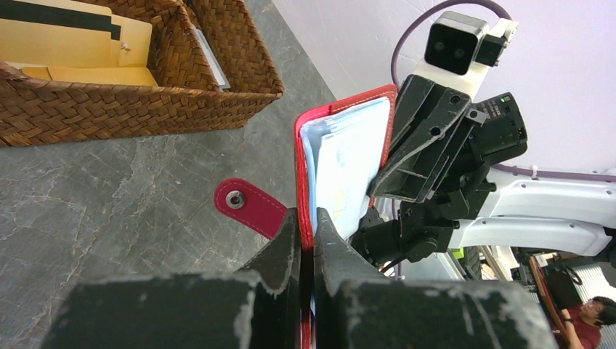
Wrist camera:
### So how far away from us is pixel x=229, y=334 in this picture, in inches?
1.2

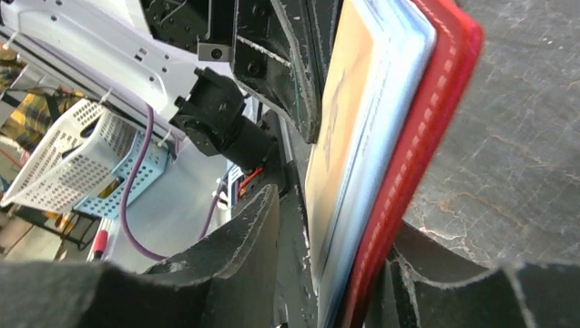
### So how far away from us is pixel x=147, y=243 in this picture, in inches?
28.2

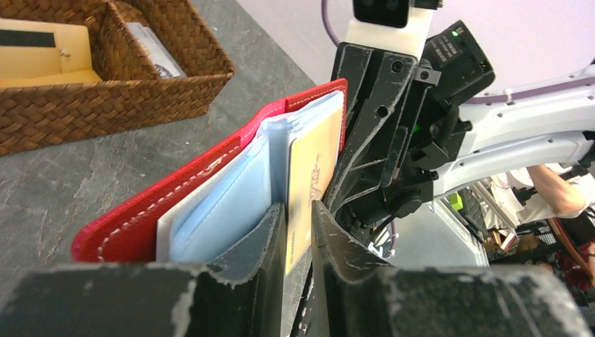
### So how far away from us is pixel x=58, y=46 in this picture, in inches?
10.7

